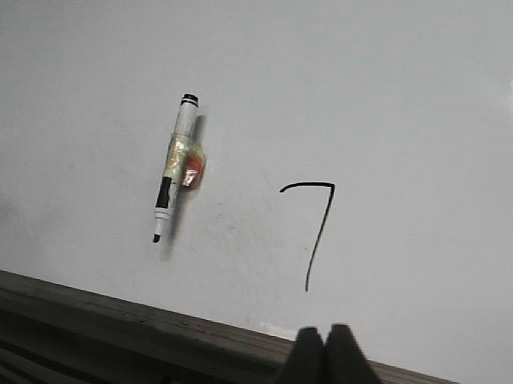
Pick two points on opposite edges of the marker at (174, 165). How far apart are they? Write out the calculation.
Actual span ≈ 13.5 cm
Edge pixels: (156, 242), (191, 95)
Apparent span = √((191 - 156)² + (242 - 95)²) = 151 px
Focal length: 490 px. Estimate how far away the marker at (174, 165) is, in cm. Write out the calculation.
Distance from the camera = focal length · actual span / apparent span = 490 · 13.5 / 151 = 43.8 cm
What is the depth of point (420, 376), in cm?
30.4
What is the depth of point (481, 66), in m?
0.338
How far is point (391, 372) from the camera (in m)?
0.313
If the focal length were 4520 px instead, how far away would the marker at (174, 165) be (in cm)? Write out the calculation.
Distance from the camera = focal length · actual span / apparent span = 4520 · 13.5 / 151 = 404.1 cm
